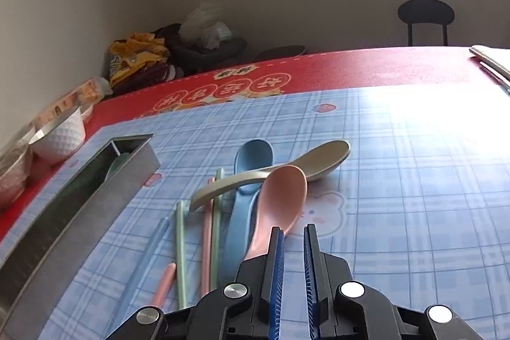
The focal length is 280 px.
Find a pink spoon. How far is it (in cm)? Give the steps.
Position in the image: (281, 199)
Edge pixels: (256, 209), (298, 219)
Span in the image = sqrt((298 - 256)^2 + (219 - 209)^2) = 43 px
Real span ≈ 3.2 cm
Distance = focal length * real span / span in the image = 280 * 3.2 / 43 = 20.8 cm
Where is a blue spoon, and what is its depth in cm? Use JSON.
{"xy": [254, 154], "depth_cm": 25.8}
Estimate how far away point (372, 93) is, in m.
0.351
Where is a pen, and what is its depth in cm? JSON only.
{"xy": [508, 86], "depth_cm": 29.0}
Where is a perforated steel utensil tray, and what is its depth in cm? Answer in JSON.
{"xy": [100, 201], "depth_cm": 23.0}
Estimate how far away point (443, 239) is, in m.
0.162
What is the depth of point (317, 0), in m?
1.061
